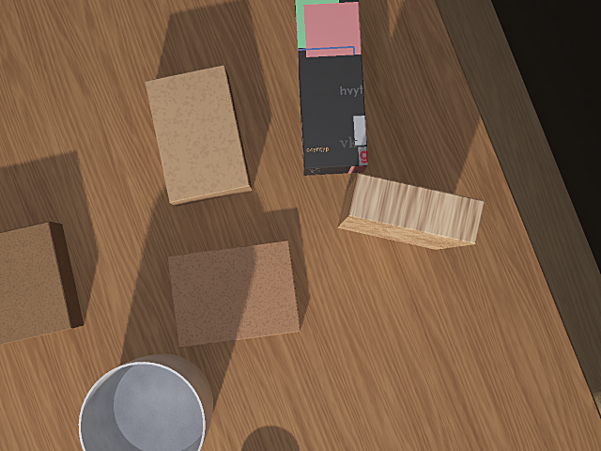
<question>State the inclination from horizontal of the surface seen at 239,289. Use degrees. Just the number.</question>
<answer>0</answer>
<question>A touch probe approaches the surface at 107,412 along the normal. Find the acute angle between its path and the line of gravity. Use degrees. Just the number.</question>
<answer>86</answer>
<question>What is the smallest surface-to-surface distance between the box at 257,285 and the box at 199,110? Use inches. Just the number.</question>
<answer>1.7</answer>
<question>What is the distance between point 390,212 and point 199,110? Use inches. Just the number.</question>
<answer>8.4</answer>
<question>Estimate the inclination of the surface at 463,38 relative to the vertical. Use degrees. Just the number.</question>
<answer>90</answer>
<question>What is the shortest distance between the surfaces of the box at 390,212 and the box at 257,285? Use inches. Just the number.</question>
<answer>1.7</answer>
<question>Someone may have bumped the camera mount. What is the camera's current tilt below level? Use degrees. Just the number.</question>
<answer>87</answer>
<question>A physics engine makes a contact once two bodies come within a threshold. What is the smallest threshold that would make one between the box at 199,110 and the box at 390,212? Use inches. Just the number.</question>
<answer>3.1</answer>
